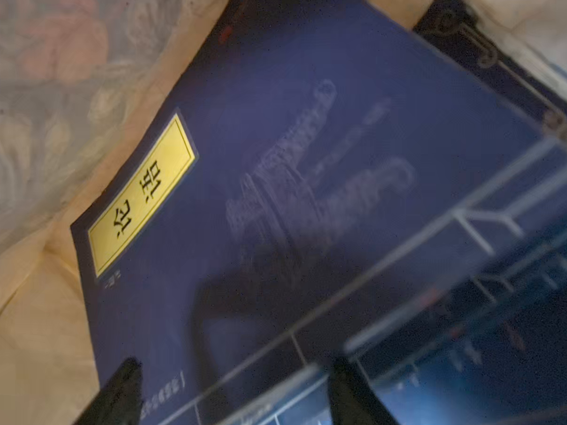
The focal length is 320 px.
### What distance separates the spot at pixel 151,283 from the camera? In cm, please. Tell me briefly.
In camera coordinates, the spot at pixel 151,283 has a depth of 13.1 centimeters.

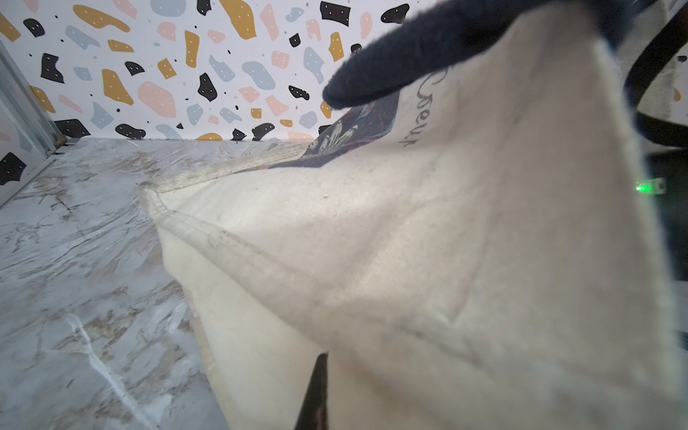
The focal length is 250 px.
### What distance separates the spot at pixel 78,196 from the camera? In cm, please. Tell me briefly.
In camera coordinates, the spot at pixel 78,196 has a depth of 32.9 centimeters.

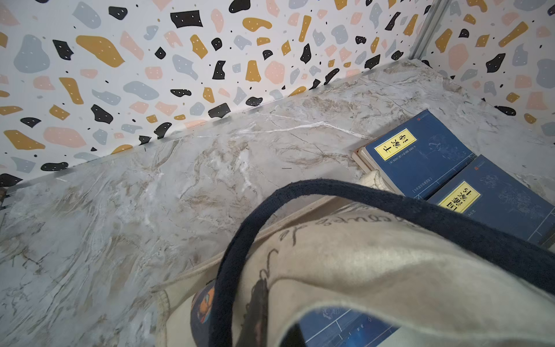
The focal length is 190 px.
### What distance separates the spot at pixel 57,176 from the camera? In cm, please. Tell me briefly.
In camera coordinates, the spot at pixel 57,176 has a depth of 42.6 centimeters.

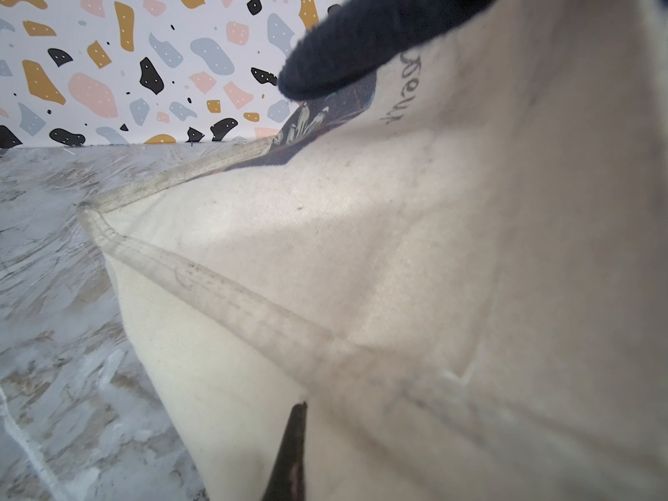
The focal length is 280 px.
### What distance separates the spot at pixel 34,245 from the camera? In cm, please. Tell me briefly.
In camera coordinates, the spot at pixel 34,245 has a depth of 27.6 centimeters.

